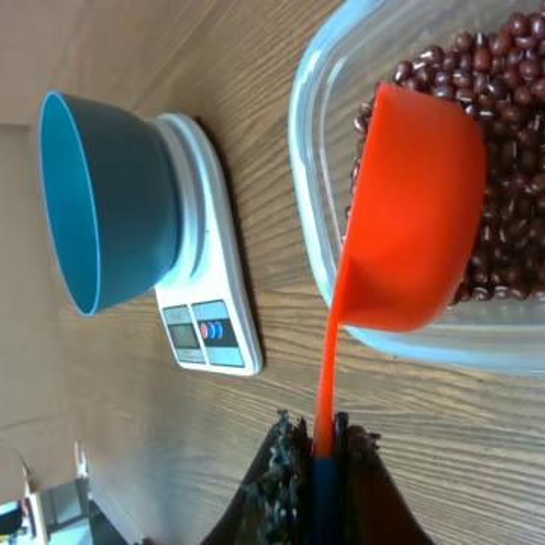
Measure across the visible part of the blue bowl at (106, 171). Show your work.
Real span ≈ 14.0 cm
Opposite edges: (96, 101), (125, 300)
Span in the image = √((125 - 96)² + (300 - 101)²) = 201 px
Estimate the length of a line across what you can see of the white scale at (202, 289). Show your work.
Real span ≈ 21.3 cm
Opposite edges: (164, 114), (218, 372)
Span in the image = √((218 - 164)² + (372 - 114)²) = 264 px
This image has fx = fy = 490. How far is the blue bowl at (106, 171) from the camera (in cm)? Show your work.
Depth = focal length · real span / span in the image = 490 · 14.0 / 201 = 34.1 cm
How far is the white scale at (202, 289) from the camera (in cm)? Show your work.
Depth = focal length · real span / span in the image = 490 · 21.3 / 264 = 39.5 cm
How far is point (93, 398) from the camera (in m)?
0.900
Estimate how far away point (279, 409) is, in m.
0.372
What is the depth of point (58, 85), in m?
0.778
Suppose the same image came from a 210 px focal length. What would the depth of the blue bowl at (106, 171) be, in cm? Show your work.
Depth = focal length · real span / span in the image = 210 · 14.0 / 201 = 14.6 cm
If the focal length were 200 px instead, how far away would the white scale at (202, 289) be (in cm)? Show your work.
Depth = focal length · real span / span in the image = 200 · 21.3 / 264 = 16.1 cm
